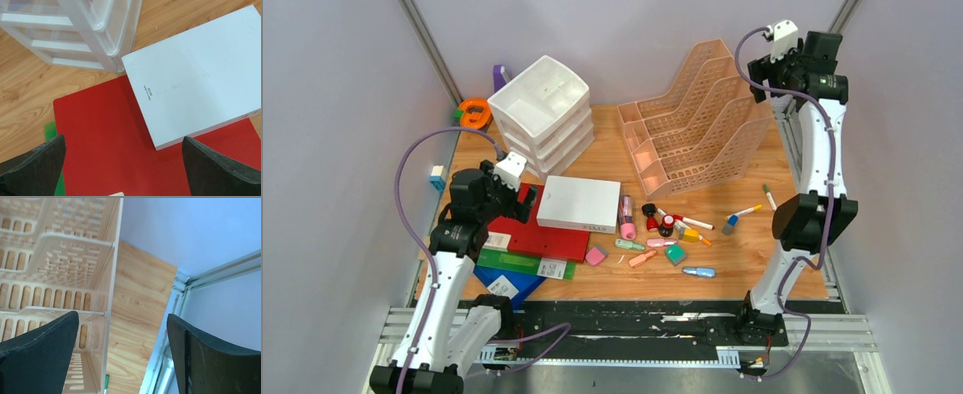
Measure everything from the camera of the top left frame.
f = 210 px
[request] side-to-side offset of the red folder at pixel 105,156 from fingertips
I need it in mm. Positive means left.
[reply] 30
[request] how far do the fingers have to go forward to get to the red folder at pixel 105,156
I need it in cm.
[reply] 7.5
